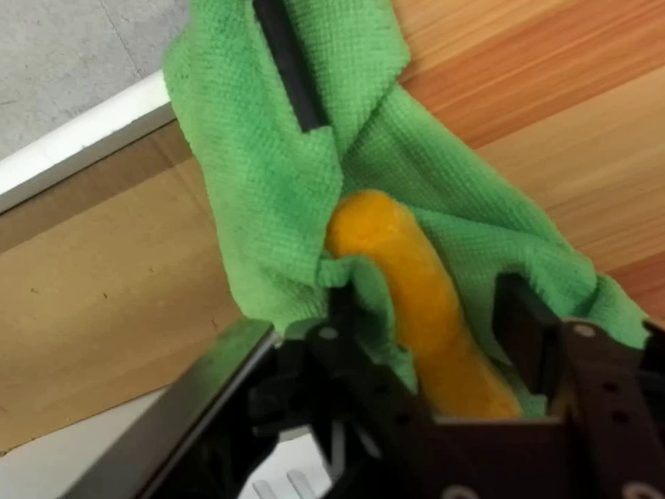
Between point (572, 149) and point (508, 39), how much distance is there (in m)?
0.043

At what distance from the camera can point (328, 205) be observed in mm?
153

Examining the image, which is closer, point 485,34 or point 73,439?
point 485,34

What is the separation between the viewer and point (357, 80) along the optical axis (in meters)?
0.156

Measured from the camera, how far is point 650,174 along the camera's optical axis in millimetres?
172

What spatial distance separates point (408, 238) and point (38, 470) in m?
0.326

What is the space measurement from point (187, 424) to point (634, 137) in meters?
0.164

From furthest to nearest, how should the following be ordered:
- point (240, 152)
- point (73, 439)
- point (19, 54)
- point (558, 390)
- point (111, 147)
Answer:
point (19, 54) → point (73, 439) → point (111, 147) → point (240, 152) → point (558, 390)

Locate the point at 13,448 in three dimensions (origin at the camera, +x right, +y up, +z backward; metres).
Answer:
(-0.244, -0.152, -0.395)

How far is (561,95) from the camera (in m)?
0.167

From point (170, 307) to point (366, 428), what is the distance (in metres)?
0.267

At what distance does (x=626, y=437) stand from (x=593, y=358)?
0.106 feet

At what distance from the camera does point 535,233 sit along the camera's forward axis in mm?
168

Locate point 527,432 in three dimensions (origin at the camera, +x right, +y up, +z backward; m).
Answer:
(0.036, -0.034, -0.093)

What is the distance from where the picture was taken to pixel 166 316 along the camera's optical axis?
13.10 inches

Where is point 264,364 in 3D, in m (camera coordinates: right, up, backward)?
(-0.015, -0.025, -0.112)

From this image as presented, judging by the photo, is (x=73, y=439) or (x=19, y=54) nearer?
(x=73, y=439)

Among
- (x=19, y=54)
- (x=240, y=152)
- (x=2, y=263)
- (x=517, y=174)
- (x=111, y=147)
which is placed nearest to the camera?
(x=240, y=152)

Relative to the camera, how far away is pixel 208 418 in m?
0.093

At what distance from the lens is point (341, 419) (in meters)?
0.100

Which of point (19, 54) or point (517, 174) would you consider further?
point (19, 54)

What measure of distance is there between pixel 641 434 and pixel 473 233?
0.303 ft

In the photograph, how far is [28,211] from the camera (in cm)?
29.9
